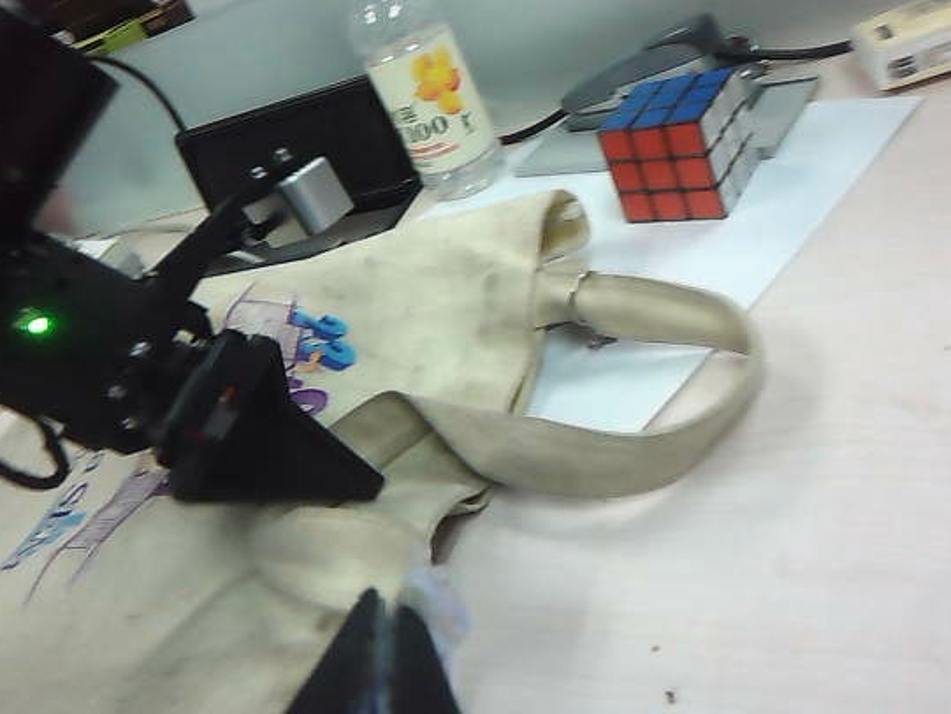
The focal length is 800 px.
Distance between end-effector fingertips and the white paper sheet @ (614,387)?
Looks like 0.25 m.
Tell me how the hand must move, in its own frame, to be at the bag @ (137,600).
The gripper should go 0.12 m left, 0.19 m down and 0.14 m forward.
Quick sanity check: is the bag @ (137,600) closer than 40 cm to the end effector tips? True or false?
true
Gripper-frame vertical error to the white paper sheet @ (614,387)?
Move the gripper 0.13 m down.
